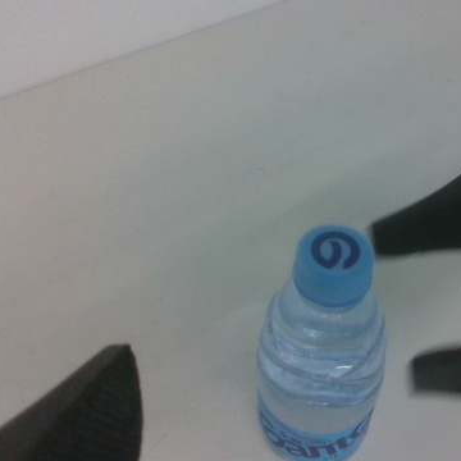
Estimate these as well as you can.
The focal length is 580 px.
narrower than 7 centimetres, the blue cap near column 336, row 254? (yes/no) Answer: Yes.
